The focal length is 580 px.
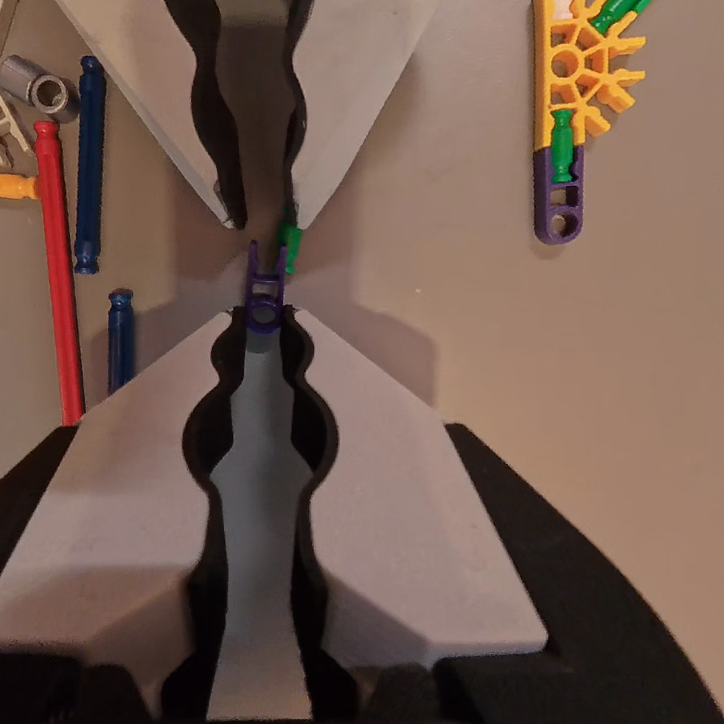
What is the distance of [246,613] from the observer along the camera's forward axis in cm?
16.5

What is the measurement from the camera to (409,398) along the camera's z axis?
0.104 metres

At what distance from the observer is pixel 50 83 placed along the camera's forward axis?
0.456ft

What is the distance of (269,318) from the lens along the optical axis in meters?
0.147

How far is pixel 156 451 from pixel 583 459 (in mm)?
125

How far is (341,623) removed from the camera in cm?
7.1

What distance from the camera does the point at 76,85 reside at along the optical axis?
144 millimetres

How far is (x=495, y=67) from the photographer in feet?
0.515

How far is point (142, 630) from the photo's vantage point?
0.062m

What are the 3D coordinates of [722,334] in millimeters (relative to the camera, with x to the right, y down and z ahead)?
(90, -7, 171)

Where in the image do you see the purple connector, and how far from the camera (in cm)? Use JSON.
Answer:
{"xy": [264, 287], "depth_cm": 14.9}

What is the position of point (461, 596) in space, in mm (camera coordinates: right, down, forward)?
(10, 28, 71)
